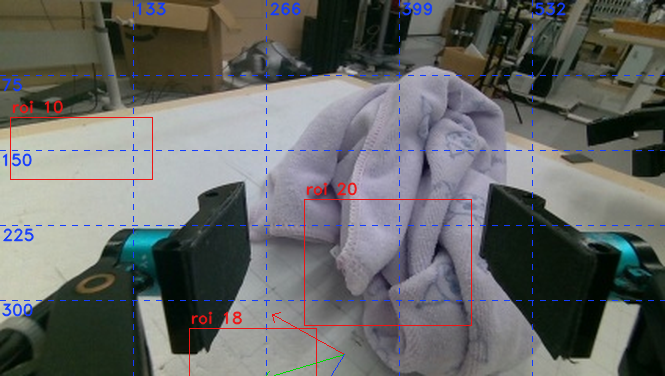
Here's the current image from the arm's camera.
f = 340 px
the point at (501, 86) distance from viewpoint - 2.982 m
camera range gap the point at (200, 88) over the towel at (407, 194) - 2.022 m
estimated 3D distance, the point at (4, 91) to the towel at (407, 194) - 2.504 m
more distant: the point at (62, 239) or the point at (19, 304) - the point at (62, 239)
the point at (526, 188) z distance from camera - 0.353 m
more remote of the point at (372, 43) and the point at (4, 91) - the point at (372, 43)
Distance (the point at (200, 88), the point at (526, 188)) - 2.209 m
